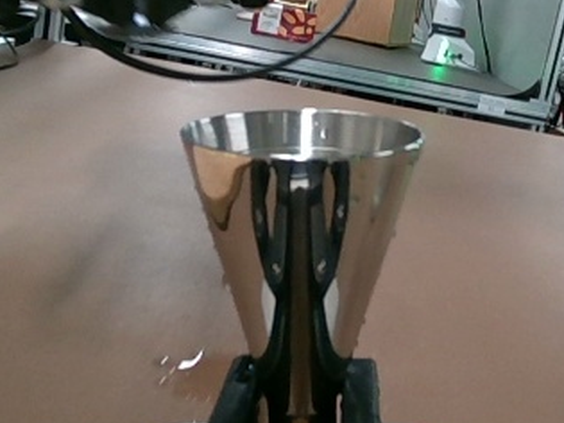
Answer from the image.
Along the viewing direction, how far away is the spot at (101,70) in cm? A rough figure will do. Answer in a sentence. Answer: The camera sees the spot at (101,70) at a depth of 112cm.
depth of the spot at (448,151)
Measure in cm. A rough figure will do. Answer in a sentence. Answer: In camera coordinates, the spot at (448,151) has a depth of 98cm.
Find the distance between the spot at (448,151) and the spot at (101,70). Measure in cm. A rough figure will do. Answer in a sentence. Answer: As the crow flies, the spot at (448,151) to the spot at (101,70) is 56cm.
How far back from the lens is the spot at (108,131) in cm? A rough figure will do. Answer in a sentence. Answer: From the viewpoint of this photo, the spot at (108,131) is 75cm away.
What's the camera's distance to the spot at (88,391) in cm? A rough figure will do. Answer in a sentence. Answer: The estimated depth of the spot at (88,391) from the camera is 32cm.
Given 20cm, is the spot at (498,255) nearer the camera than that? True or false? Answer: False
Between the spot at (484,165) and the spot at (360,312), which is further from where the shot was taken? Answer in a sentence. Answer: Of the spot at (360,312) and the spot at (484,165), the camera is farther from the spot at (484,165).
